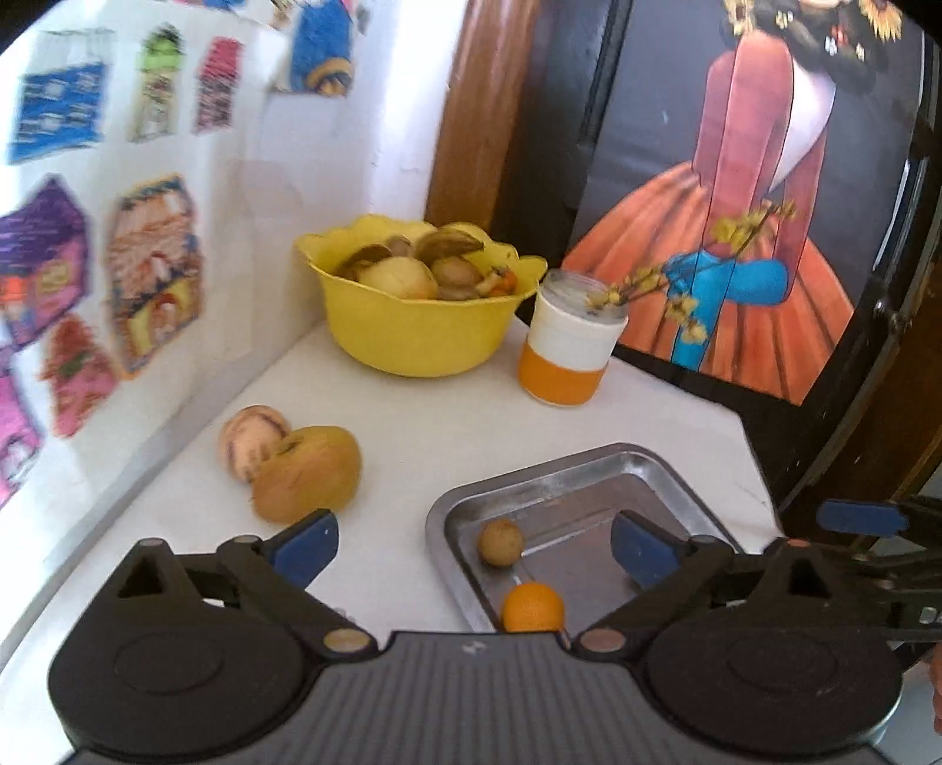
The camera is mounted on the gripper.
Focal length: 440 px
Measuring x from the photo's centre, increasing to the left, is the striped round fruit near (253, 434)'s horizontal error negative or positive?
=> positive
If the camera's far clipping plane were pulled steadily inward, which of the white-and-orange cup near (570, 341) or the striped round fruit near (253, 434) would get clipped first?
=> the white-and-orange cup
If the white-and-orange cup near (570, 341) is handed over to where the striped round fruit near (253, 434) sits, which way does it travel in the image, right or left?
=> left
